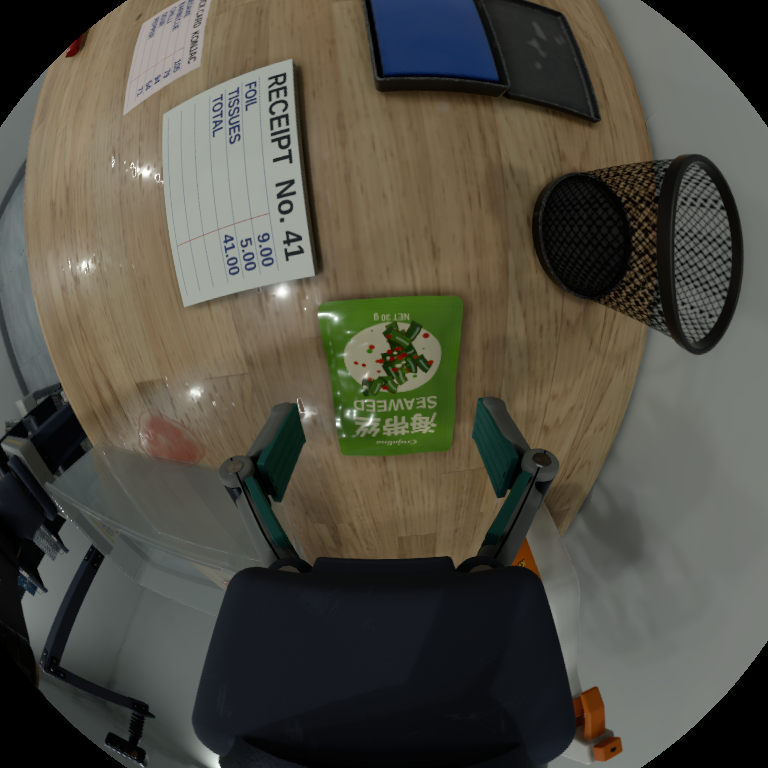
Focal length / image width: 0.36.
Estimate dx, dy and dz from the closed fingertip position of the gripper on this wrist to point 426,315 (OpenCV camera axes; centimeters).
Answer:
(2.1, -5.7, 1.2)

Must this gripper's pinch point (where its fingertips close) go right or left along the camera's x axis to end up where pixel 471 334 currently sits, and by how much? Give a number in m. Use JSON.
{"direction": "right", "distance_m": 0.051}

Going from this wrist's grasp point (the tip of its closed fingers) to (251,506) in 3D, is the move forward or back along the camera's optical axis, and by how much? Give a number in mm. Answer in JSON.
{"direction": "back", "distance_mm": 58}

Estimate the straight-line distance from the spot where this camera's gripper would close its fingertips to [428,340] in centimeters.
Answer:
5.1

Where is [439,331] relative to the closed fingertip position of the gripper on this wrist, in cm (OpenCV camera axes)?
(2.9, -4.9, 1.5)

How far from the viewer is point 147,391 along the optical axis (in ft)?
0.582

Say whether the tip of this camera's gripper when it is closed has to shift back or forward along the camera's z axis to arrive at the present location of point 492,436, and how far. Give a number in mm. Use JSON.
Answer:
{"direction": "back", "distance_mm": 25}

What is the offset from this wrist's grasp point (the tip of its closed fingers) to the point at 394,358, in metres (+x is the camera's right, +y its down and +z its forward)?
(0.004, -0.034, 0.019)

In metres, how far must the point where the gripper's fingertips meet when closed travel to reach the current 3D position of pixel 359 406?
0.041

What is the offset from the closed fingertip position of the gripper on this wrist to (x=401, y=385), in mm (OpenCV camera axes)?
(8, -19, 27)

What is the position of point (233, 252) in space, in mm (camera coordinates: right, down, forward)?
(-83, -72, 126)

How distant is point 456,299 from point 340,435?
11.5 centimetres

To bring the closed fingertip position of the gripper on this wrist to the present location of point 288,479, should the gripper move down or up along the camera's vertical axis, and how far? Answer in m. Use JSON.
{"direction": "down", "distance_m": 0.023}

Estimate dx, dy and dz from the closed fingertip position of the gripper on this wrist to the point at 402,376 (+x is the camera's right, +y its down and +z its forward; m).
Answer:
(0.009, -0.024, 0.024)

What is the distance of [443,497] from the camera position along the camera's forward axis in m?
0.232

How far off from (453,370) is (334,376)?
0.072m

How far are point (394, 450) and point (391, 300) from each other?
0.341ft

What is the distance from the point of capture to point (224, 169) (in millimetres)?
102

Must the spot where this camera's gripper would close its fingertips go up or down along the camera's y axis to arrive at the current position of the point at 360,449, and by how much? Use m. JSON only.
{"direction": "down", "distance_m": 0.027}

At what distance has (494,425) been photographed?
110 millimetres
